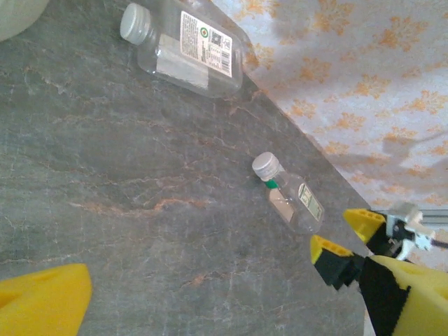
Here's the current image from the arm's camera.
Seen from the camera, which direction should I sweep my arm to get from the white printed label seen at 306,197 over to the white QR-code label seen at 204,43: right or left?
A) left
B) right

A) left

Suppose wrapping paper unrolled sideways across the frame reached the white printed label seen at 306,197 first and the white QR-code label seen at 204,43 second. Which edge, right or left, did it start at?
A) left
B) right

B) right

